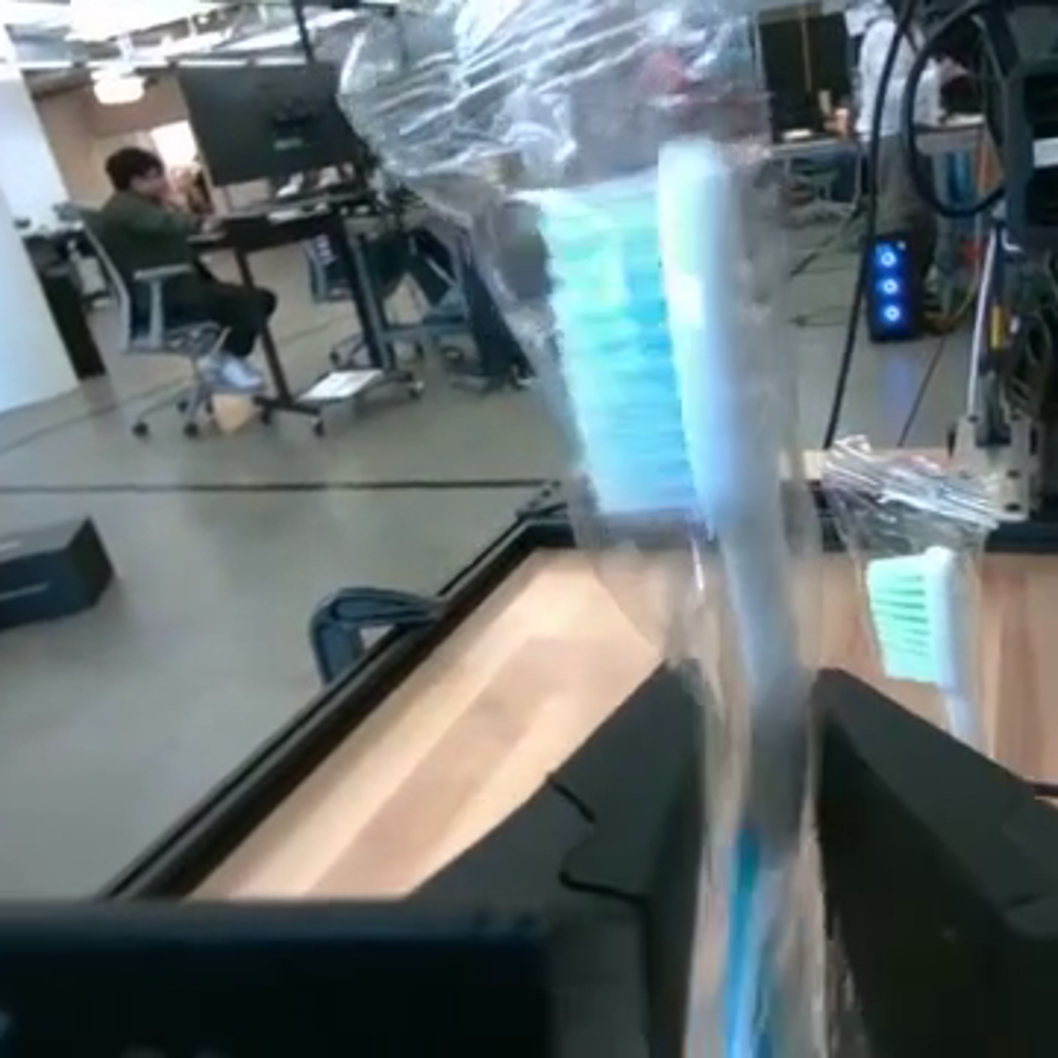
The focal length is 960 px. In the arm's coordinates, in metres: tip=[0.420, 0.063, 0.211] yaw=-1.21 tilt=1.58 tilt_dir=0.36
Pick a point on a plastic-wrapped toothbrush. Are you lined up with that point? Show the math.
Plastic-wrapped toothbrush: at (659, 327)
Spot straight below the gripper: (754, 703)
Offset right in the picture ≈ -0.006 m
Offset up in the picture ≈ 0.002 m
Picture right, in the arm's axes = (cos(yaw), sin(yaw)) = (cos(-1.21), sin(-1.21)) = (0.353, -0.936)
Picture up, in the arm's axes = (-sin(yaw), cos(yaw)) = (0.936, 0.353)
Move = offset right × picture right + offset up × picture up = -0.006 × (0.353, -0.936) + 0.002 × (0.936, 0.353) = (0.000, 0.006) m
New position = tip + move = (0.420, 0.063) + (0.000, 0.006) = (0.420, 0.069) m
Length of the move = √(0.000² + 0.006²) = 0.006 m
Lined up (within 0.02 m)? 0.006 < 0.02, so yes
